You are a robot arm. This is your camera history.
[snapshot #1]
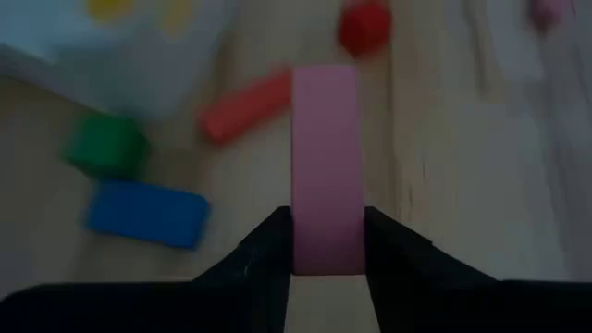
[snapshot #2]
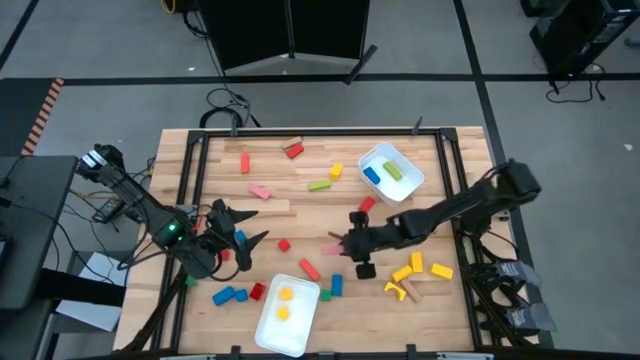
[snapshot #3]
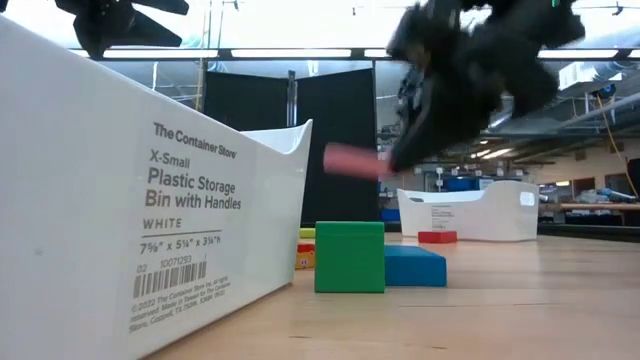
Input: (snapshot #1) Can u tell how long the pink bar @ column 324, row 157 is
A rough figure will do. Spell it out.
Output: Seven centimetres
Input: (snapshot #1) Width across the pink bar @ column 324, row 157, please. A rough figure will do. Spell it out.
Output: Two centimetres
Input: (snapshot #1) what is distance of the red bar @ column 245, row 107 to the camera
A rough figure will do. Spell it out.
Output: Twenty centimetres
